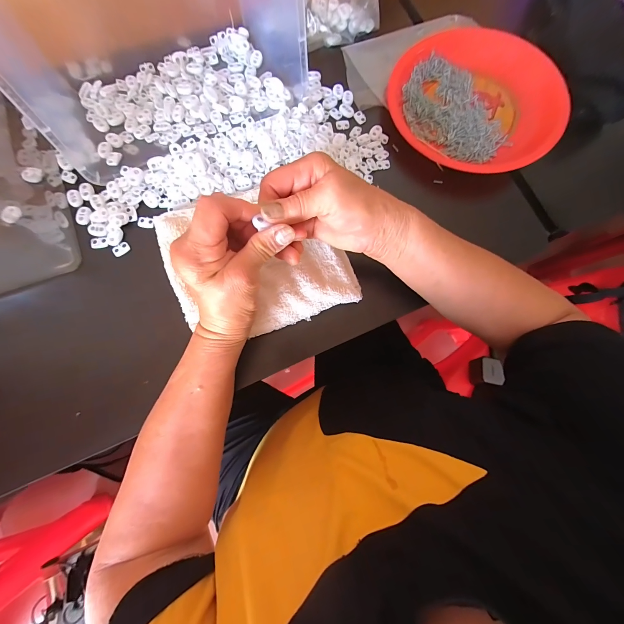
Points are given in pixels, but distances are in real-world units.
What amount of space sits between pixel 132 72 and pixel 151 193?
7.29 inches

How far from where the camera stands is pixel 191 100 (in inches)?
14.21

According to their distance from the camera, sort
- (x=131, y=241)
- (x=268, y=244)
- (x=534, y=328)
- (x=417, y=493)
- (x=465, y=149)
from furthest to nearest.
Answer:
(x=465, y=149)
(x=131, y=241)
(x=534, y=328)
(x=268, y=244)
(x=417, y=493)

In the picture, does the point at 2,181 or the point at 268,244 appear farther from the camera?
the point at 2,181

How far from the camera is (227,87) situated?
0.370 m

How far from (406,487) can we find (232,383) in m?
0.180

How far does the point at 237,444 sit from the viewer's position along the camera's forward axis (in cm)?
45.4

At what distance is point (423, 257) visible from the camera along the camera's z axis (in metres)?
0.265

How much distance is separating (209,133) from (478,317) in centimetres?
39.1

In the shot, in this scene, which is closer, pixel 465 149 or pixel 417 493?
pixel 417 493

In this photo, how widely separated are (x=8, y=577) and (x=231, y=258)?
1052 millimetres

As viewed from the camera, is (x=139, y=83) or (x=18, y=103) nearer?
(x=18, y=103)

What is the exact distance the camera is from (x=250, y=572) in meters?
0.185

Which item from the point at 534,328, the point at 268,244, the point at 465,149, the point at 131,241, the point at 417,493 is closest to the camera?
the point at 417,493

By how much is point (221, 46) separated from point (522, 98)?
0.422 metres

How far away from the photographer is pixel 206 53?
15.23 inches

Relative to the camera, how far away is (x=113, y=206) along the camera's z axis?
0.334 metres

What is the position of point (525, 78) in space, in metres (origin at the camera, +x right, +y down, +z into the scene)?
(0.293, -0.320, 0.381)

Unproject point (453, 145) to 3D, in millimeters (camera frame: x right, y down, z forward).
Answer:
(191, -224, 374)

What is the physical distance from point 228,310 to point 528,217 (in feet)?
1.361

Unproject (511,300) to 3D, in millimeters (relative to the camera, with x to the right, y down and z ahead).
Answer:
(192, -11, 269)

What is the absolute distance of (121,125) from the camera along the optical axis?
1.177ft

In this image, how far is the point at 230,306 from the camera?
23.2cm
